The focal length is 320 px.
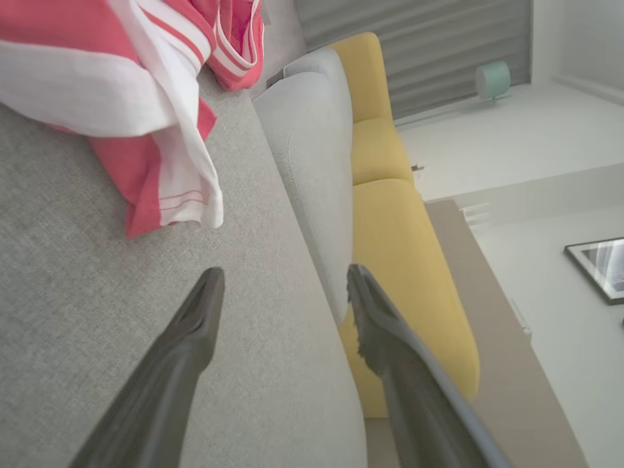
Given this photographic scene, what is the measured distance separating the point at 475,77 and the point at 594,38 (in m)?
0.919

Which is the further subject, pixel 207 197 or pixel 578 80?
pixel 578 80

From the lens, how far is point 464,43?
10.845 feet

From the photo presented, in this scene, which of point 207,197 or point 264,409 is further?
point 264,409

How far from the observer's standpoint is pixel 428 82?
3.534 metres

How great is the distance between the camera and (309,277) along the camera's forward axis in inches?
18.04

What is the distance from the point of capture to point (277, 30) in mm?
2231

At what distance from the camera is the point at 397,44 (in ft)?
11.033

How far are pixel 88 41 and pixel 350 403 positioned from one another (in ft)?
1.994

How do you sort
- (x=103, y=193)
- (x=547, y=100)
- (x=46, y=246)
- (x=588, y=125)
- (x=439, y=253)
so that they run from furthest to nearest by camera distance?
(x=547, y=100) → (x=588, y=125) → (x=439, y=253) → (x=103, y=193) → (x=46, y=246)

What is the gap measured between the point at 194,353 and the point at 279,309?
0.242 meters

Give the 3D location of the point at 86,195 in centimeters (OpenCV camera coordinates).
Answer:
(-10.1, -1.7, 13.4)

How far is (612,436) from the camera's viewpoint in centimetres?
106.5

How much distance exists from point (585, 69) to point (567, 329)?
108.17 inches

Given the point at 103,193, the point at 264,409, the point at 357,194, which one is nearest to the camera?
the point at 103,193

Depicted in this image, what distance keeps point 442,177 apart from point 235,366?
90.87 inches

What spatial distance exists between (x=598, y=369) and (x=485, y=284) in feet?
1.694

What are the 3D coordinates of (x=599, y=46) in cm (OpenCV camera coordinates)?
(237.4, -155.1, 274.6)

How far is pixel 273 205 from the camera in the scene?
0.358 m

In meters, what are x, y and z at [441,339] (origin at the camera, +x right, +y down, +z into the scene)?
(0.347, 0.285, 0.872)

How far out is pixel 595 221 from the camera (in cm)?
192.3

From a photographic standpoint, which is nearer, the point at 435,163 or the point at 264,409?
the point at 264,409

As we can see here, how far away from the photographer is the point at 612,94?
2.591 metres
